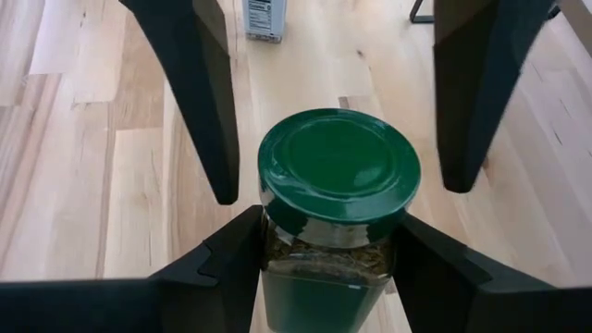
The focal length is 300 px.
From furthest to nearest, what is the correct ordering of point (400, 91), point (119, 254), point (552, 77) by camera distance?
point (552, 77), point (400, 91), point (119, 254)

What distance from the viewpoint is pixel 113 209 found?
0.837 feet

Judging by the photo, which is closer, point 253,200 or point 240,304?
point 240,304

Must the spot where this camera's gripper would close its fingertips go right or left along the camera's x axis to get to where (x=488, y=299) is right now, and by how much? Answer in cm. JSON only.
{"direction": "right", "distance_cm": 2.5}

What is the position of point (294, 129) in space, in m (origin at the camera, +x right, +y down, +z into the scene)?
(-0.001, -0.012, 0.087)

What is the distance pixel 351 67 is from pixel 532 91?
215mm

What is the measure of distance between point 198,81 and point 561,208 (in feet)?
1.183

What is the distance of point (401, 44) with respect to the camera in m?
0.358

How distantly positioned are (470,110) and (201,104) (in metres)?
0.073

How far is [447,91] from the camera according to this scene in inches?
3.70

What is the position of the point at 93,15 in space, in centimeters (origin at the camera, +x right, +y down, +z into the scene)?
(-23.1, -17.4, 33.6)

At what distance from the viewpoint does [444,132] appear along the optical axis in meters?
0.094

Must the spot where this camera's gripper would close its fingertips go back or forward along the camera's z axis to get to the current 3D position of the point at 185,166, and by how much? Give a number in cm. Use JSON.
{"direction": "forward", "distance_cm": 16.7}

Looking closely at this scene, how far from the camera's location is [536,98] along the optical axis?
1.126ft

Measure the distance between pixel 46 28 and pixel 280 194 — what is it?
1.315ft

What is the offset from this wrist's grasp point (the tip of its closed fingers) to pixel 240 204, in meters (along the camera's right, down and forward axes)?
(-0.061, 0.013, 0.157)

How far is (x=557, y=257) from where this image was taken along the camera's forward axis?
0.271m

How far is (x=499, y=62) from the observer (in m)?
0.076

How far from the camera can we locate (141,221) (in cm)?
25.3

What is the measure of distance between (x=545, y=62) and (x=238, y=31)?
37.6cm

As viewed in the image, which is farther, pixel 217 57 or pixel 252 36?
pixel 252 36

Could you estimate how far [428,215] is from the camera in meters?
0.277

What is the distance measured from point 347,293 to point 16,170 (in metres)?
0.315

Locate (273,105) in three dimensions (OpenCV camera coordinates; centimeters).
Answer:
(-2.5, -6.5, 30.9)

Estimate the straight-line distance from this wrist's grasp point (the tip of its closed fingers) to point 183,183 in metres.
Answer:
0.196

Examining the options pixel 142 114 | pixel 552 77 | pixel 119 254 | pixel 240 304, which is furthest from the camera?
pixel 552 77

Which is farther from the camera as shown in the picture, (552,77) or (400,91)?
(552,77)
